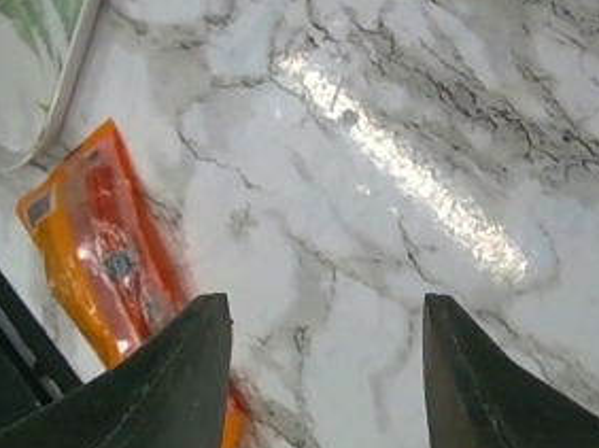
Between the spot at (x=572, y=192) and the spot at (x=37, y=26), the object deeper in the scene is the spot at (x=37, y=26).
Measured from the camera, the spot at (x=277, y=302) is 15.2 inches away.
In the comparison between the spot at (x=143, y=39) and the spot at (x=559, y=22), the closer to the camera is the spot at (x=559, y=22).
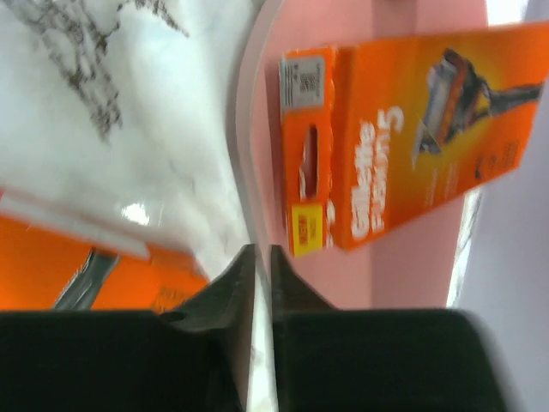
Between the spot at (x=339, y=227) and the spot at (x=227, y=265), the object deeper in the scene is the spot at (x=227, y=265).
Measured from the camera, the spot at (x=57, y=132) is 5.3 inches away.
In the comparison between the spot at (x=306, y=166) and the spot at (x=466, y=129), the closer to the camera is the spot at (x=306, y=166).
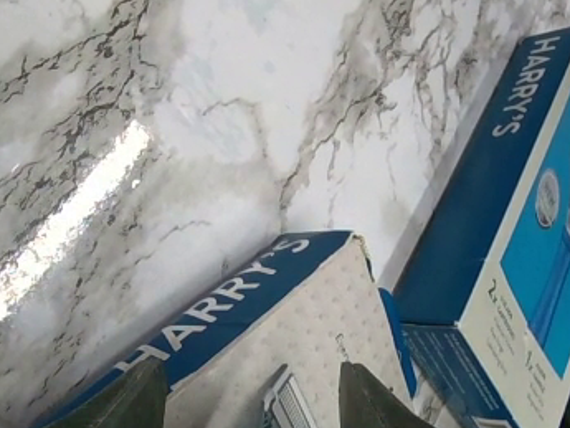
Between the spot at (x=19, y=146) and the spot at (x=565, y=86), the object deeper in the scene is the spot at (x=565, y=86).
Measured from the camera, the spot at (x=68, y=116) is 6.7 inches away.
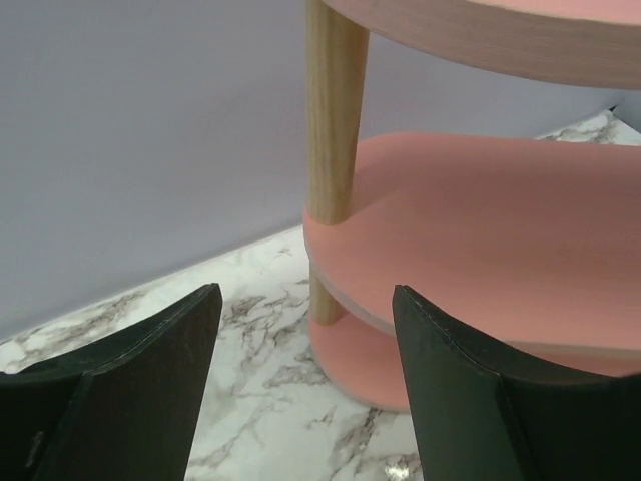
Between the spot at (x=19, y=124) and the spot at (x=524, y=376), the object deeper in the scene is the spot at (x=19, y=124).
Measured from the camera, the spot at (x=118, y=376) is 3.0 inches away.
